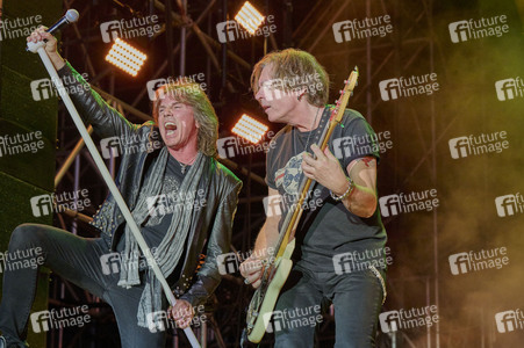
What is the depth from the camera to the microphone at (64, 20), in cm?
505.0
